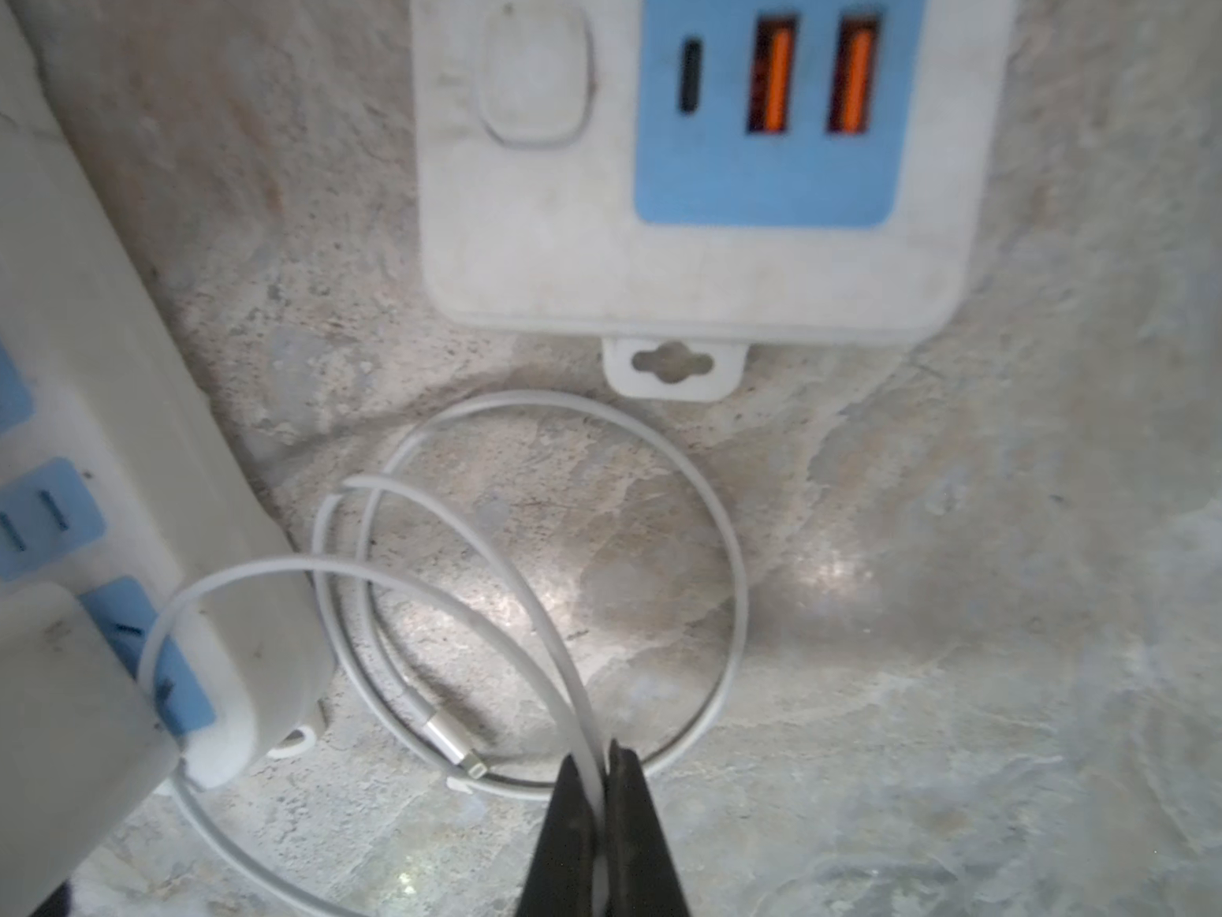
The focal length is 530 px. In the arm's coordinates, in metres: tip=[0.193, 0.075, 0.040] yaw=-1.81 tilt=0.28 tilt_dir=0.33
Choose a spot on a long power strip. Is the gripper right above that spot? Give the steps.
Long power strip: at (43, 412)
Going straight down, the gripper lands at: (632, 662)
Offset right in the image ≈ -0.114 m
Offset up in the image ≈ 0.058 m
Image right, in the arm's axes = (cos(yaw), sin(yaw)) = (cos(-1.81), sin(-1.81)) = (-0.237, -0.972)
Image up, in the arm's axes = (-sin(yaw), cos(yaw)) = (0.972, -0.237)
Move = offset right × image right + offset up × image up = -0.114 × (-0.237, -0.972) + 0.058 × (0.972, -0.237) = (0.083, 0.097) m
Target = tip + move = (0.193, 0.075) + (0.083, 0.097) = (0.276, 0.172) m
Length of the move = √(0.083² + 0.097²) = 0.128 m
Lined up (within 0.02 m)? 0.128 ≥ 0.02, so no
